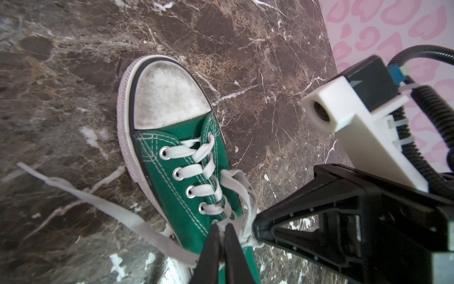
the scuffed white toe cap @ [171, 101]_width	5 cm.
the scuffed white toe cap @ [171, 101] distance to camera	12 cm.
